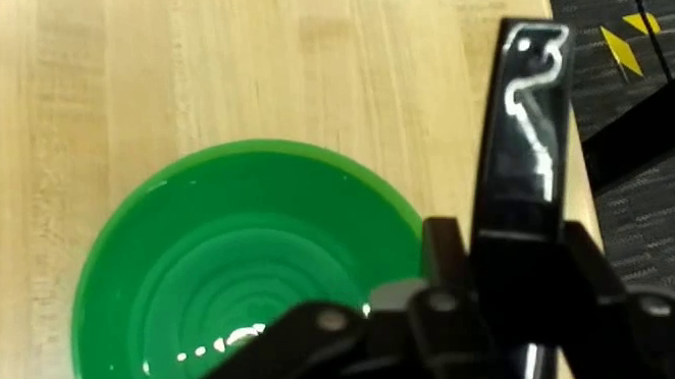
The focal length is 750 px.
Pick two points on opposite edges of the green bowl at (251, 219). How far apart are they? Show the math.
Real size ≈ 10.8 cm
Opposite edges: (72, 343), (374, 175)
Apparent size = √((374 - 72)² + (343 - 175)²) = 346 px
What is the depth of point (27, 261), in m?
0.275
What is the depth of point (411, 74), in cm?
33.9
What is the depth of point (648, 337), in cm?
11.7
